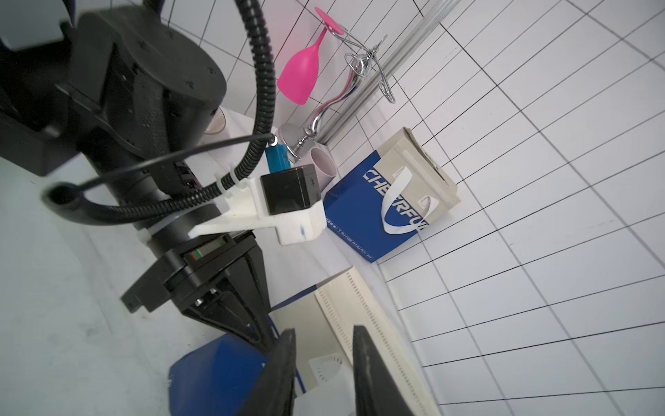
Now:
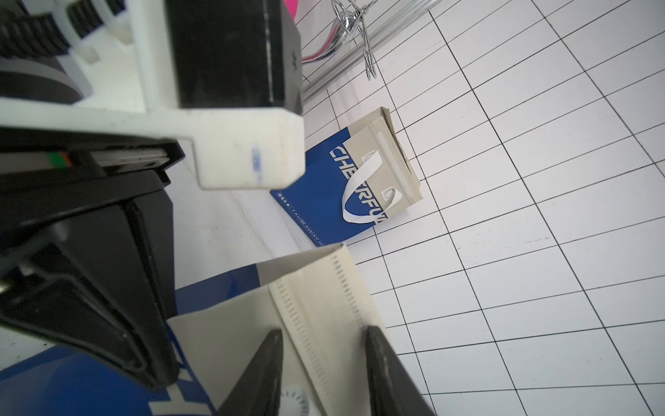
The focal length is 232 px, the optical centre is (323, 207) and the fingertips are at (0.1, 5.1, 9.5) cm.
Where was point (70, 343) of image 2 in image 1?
[226, 329]
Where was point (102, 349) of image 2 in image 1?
[239, 331]
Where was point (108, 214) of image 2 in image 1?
[240, 261]
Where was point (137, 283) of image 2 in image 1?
[254, 294]
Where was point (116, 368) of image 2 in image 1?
[246, 342]
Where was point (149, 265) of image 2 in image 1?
[257, 284]
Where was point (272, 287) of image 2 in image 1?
[316, 293]
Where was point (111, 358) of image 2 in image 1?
[244, 336]
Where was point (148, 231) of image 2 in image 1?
[254, 266]
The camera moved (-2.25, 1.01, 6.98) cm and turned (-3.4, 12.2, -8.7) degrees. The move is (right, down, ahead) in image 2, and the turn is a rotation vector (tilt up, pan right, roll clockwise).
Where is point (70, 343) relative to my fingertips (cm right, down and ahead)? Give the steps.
In image 1: (226, 329)
Lens distortion: small
Corrected for the turn = (226, 329) rotated by (3.4, -12.2, 8.7) degrees = (146, 305)
Parallax in x = 146 − 70 = 76 px
Pixels from centre = 146 − 323 = -177 px
Depth = (focal length × move right − pixels from centre × move ahead) / parallax = (232 × (-2.25) − (-177) × 6.98) / 76 = (-522 − (-1235.46)) / 76 = 713.46 / 76 = 9.4 cm
Right of the camera ≈ -10.2 cm
Down from the camera ≈ 5.2 cm
From the fingertips = (right, down, depth) − fingertips = (-10.2, 5.2, 9.4) − (0.1, 5.1, 9.5) = (-10.3, 0.1, -0.1) cm
Between the fingers? no
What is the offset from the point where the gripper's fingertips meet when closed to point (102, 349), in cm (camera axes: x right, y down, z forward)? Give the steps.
In image 1: (239, 331)
Lens distortion: small
Corrected for the turn = (239, 331) rotated by (3.4, -12.2, 8.7) degrees = (162, 308)
Parallax in x = 162 − 102 = 60 px
Pixels from centre = 162 − 323 = -161 px
Depth = (focal length × move right − pixels from centre × move ahead) / parallax = (232 × (-2.25) − (-161) × 6.98) / 60 = (-522 − (-1123.78)) / 60 = 601.78 / 60 = 10.0 cm
Right of the camera ≈ -9.5 cm
Down from the camera ≈ 5.7 cm
From the fingertips = (right, down, depth) − fingertips = (-9.5, 5.7, 10.0) − (0.1, 5.1, 9.5) = (-9.6, 0.6, 0.5) cm
Between the fingers? no
